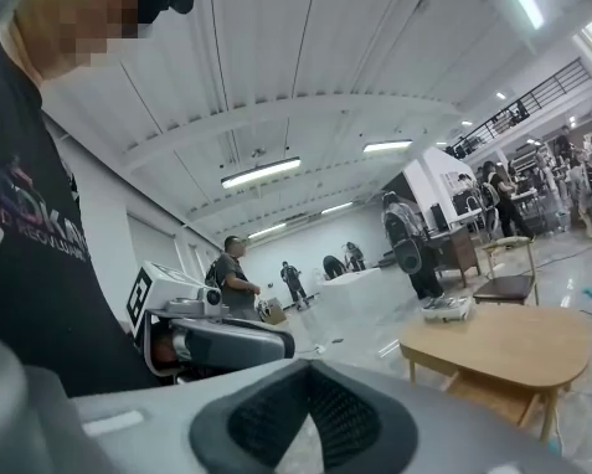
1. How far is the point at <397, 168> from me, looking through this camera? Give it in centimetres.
I'd estimate 468.9 cm.
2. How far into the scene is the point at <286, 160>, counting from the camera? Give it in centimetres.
About 276.7 cm from the camera.
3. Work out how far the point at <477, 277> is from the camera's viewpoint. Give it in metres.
It's roughly 1.912 m from the lens.
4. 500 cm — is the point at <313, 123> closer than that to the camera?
Yes.
